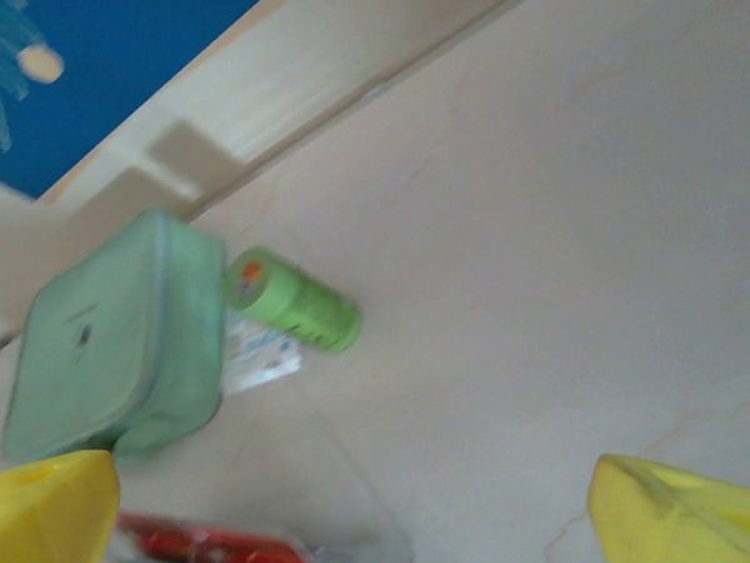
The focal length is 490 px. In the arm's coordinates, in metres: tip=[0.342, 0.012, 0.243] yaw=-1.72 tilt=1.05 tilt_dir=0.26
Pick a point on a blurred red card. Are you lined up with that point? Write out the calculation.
Blurred red card: at (228, 558)
Spot straight below the gripper: (593, 516)
Gap right in the picture ≈ -0.185 m
Gap up in the picture ≈ -0.023 m
Picture right, in the arm's axes = (cos(yaw), sin(yaw)) = (cos(-1.72), sin(-1.72)) = (-0.149, -0.989)
Picture up, in the arm's axes = (-sin(yaw), cos(yaw)) = (0.989, -0.149)
Move = gap right × picture right + gap up × picture up = -0.185 × (-0.149, -0.989) + (-0.023) × (0.989, -0.149) = (0.005, 0.186) m
Goal = tip + move = (0.342, 0.012) + (0.005, 0.186) = (0.347, 0.198) m
Distance to move = √(0.005² + 0.186²) = 0.186 m
Lined up (within 0.02 m)? 0.186 ≥ 0.02, so no
